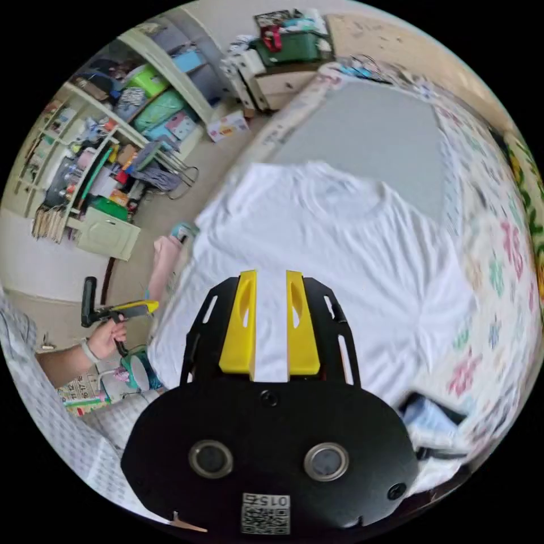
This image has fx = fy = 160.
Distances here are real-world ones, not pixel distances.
distance the spot at column 221, row 361 to the spot at column 352, row 282:
0.27 metres.
line length the spot at column 310, row 351 to the spot at column 160, row 375:
0.53 metres.
more distant: the spot at column 310, row 351 or the spot at column 160, row 375:
The spot at column 160, row 375.
estimated depth of the spot at column 221, row 361:
0.06 metres.
the spot at column 387, row 153 depth from viewpoint:
0.28 metres.
far object the spot at column 147, row 238 vs the spot at column 352, row 282:
The spot at column 147, row 238.
point-to-point distance the spot at column 160, row 199–the spot at column 147, row 238:
0.45 metres.
